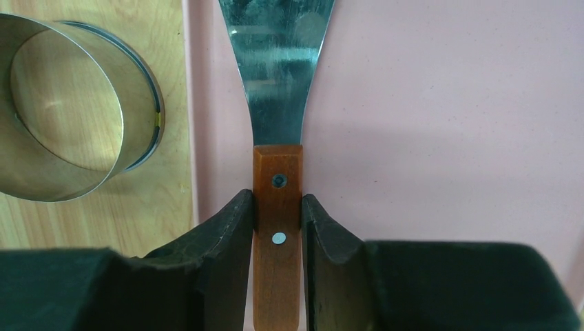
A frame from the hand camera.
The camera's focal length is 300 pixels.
The spot at pixel (267, 236) is less than 90 mm from camera, true? -> Nope.
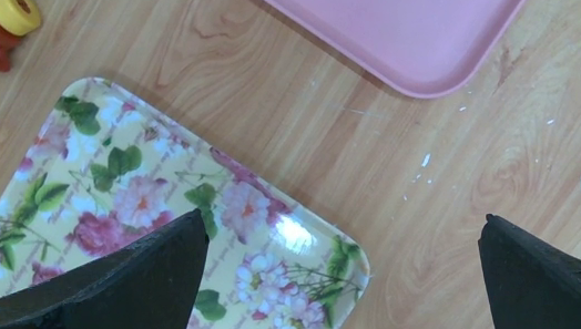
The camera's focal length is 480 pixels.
The spot at pixel (50, 204) is less than 500 mm from camera, true? -> Yep.
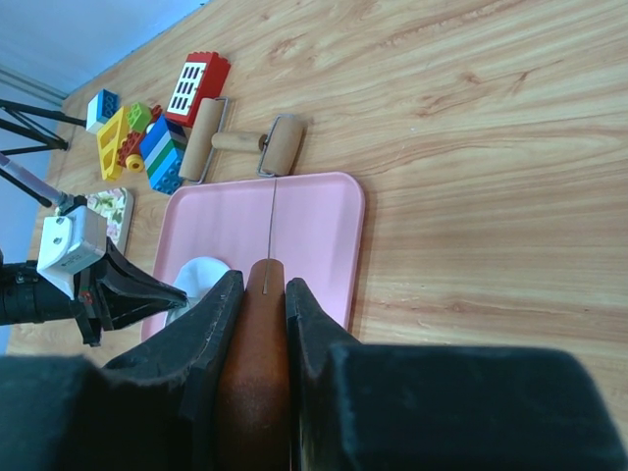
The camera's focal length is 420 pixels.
The spot at pixel (239, 320) is less than 40 mm from camera, true? -> Nope.
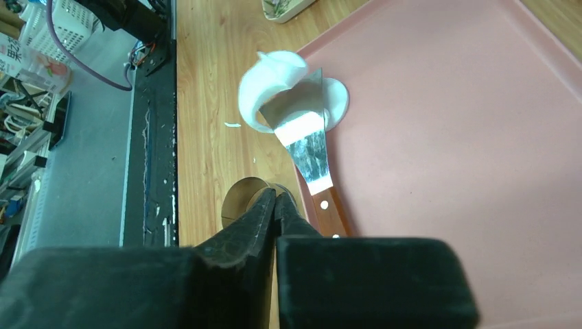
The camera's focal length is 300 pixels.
The spot at pixel (49, 246) is less than 1000 mm from camera, true? -> Yep.
